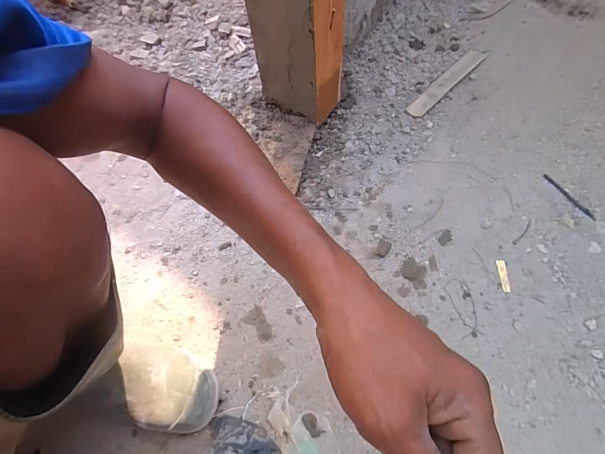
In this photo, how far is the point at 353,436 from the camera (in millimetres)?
480

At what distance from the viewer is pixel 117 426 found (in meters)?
0.470

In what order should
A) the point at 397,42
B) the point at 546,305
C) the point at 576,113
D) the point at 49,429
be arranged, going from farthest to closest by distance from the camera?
the point at 397,42
the point at 576,113
the point at 546,305
the point at 49,429

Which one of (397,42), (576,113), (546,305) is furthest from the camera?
(397,42)

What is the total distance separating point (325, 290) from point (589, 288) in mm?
608

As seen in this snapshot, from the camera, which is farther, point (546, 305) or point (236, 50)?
point (236, 50)

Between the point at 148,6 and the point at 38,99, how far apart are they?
1155 millimetres

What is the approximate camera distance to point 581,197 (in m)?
0.645

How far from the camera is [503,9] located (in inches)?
34.26

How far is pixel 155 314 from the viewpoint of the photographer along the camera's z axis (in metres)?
0.559

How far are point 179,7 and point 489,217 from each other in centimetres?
106.9

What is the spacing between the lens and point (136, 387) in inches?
17.63

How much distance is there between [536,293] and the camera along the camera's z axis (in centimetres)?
57.2

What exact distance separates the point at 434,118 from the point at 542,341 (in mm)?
489

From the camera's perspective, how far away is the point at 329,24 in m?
0.574

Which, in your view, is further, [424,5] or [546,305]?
[424,5]

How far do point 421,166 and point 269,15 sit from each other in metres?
0.403

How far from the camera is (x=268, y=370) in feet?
1.709

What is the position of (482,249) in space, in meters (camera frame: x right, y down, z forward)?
(0.330, 0.041, 0.614)

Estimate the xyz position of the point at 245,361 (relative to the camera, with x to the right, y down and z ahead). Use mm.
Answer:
(-90, 212, 526)

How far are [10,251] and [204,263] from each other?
473 millimetres

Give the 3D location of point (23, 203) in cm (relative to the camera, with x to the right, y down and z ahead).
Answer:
(-12.1, -1.0, 14.5)

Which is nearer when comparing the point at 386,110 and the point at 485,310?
the point at 485,310
